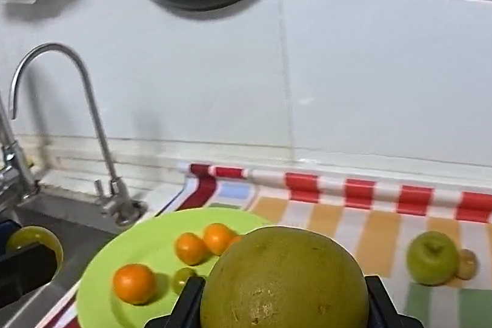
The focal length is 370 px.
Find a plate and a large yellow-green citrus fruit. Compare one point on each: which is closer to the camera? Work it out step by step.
Plate: pixel (111, 324), depth ≈ 29.1 cm
Large yellow-green citrus fruit: pixel (285, 296), depth ≈ 8.8 cm
Depths: 8.8 < 29.1
Closer to the camera: large yellow-green citrus fruit
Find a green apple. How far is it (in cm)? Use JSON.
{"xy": [430, 255], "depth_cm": 30.5}
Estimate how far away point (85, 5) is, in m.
0.445
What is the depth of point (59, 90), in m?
0.549
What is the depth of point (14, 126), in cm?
65.2
